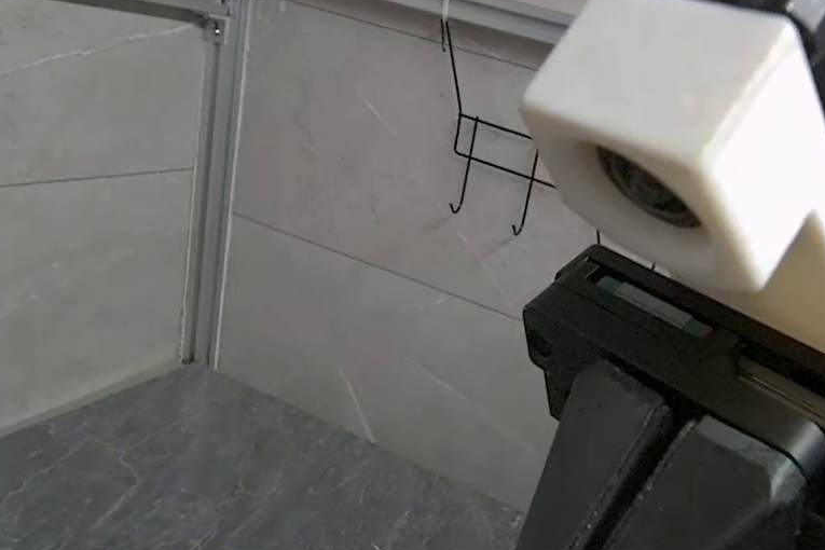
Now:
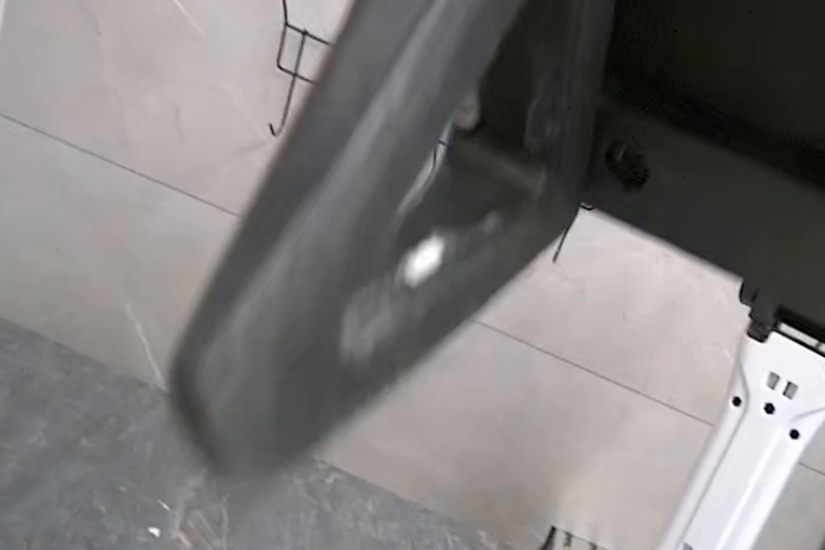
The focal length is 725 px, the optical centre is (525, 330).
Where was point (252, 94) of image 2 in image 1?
[434, 178]
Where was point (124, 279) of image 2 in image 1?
[337, 346]
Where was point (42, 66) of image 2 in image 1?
[269, 173]
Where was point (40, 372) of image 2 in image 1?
[275, 430]
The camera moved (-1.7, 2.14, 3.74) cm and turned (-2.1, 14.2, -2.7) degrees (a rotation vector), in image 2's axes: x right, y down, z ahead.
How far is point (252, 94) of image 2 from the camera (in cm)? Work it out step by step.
In image 1: (434, 178)
Lens distortion: small, but non-square pixels can throw off triangulation
Depth by eye: about 72.9 cm
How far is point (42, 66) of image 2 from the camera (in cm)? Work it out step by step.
In image 1: (269, 173)
Lens distortion: small, but non-square pixels can throw off triangulation
Depth by eye: about 74.7 cm
